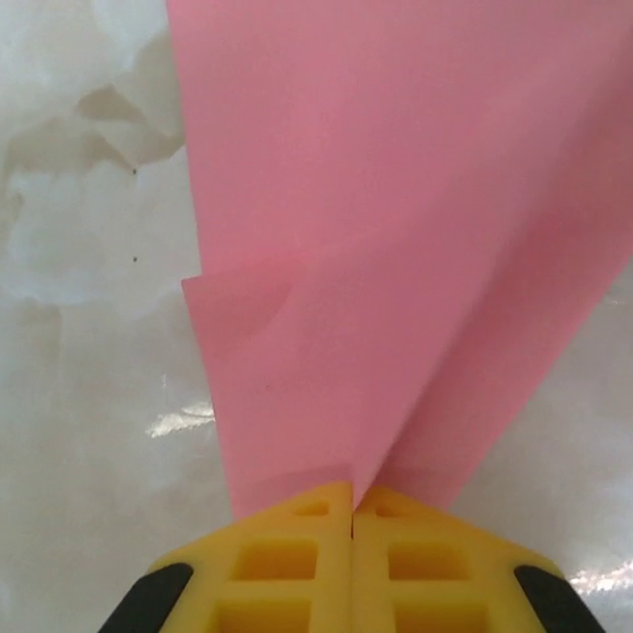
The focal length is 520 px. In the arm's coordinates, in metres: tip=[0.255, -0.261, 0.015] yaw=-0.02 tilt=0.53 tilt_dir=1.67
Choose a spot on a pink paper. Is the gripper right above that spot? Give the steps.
Pink paper: pixel (425, 238)
Spot straight below the gripper: (356, 500)
Gap right in the picture ≈ 0.014 m
Gap up in the picture ≈ 0.050 m
Picture right, in the arm's axes = (cos(yaw), sin(yaw)) = (cos(-0.02), sin(-0.02)) = (1.000, -0.020)
Picture up, in the arm's axes = (-sin(yaw), cos(yaw)) = (0.020, 1.000)
Move = gap right × picture right + gap up × picture up = 0.014 × (1.000, -0.020) + 0.050 × (0.020, 1.000) = (0.015, 0.050) m
Target = tip + move = (0.255, -0.261) + (0.015, 0.050) = (0.270, -0.211) m
Length of the move = √(0.015² + 0.050²) = 0.052 m
Lined up (within 0.02 m)? 0.052 ≥ 0.02, so no
